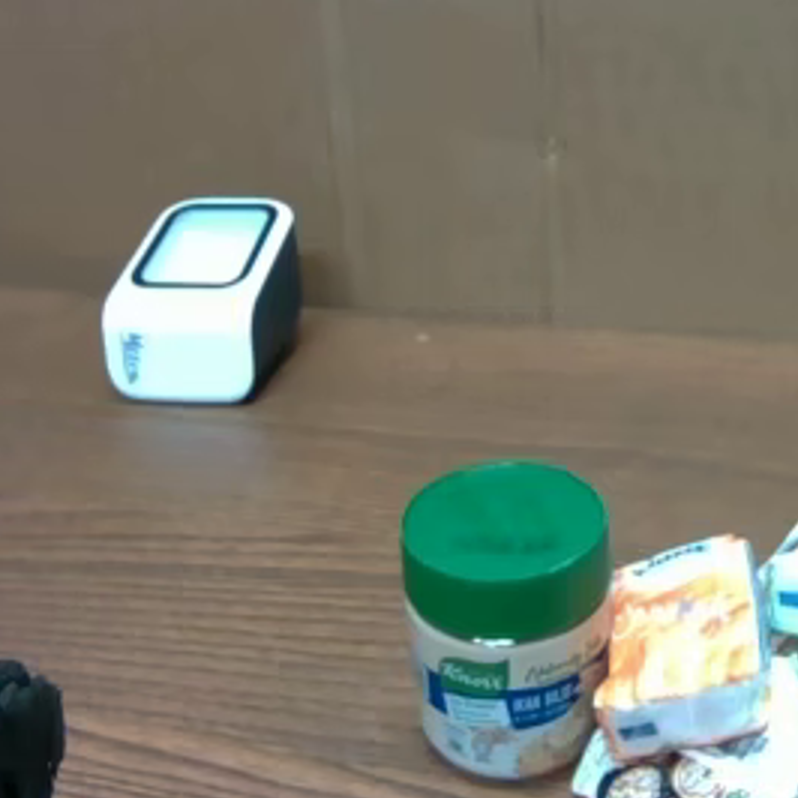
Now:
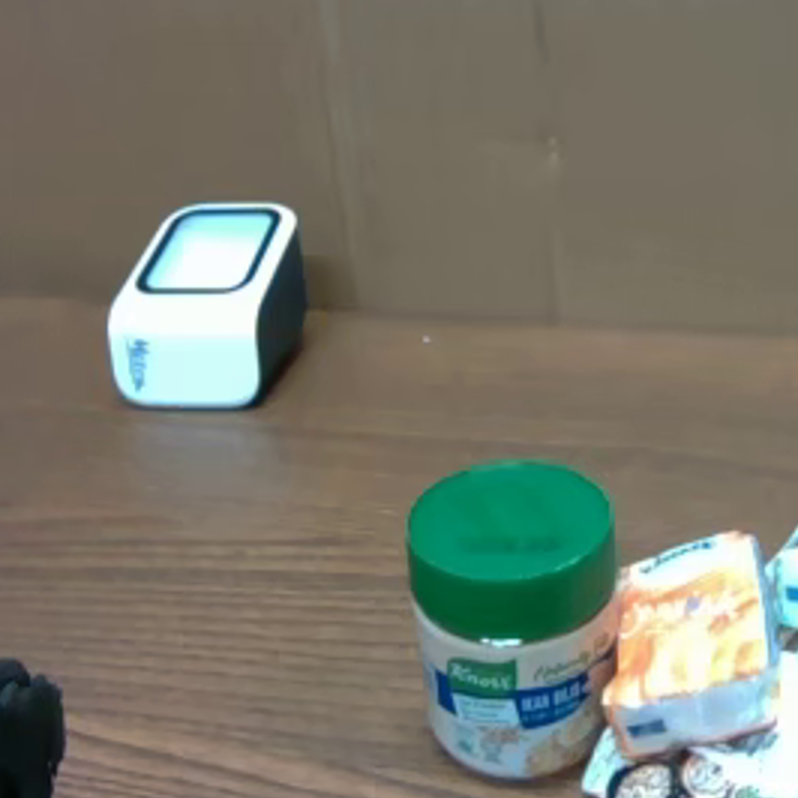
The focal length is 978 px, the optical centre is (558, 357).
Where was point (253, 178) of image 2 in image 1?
[250, 175]
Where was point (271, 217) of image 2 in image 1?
[268, 213]
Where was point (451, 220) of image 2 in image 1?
[448, 219]
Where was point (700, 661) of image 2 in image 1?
[692, 664]
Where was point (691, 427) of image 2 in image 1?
[685, 430]
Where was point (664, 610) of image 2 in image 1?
[657, 613]
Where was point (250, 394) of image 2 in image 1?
[244, 390]
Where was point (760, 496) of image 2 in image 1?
[753, 500]
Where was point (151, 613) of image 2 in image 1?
[141, 608]
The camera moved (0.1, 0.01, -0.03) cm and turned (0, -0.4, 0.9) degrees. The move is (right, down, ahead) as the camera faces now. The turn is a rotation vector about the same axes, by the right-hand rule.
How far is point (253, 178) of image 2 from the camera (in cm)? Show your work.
In image 1: (250, 175)
Lens distortion: small
Without the rotation = (250, 175) rotated by (0, 0.4, -0.9) degrees = (255, 180)
Disparity in x = 255 - 253 = 2 px, too small to triangulate
Depth by eye ~ 67.5 cm
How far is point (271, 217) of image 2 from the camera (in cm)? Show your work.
In image 1: (268, 213)
Lens distortion: small
Without the rotation = (268, 213) rotated by (0, 0.4, -0.9) degrees = (273, 218)
Disparity in x = 273 - 271 = 2 px, too small to triangulate
Depth by eye ~ 60.6 cm
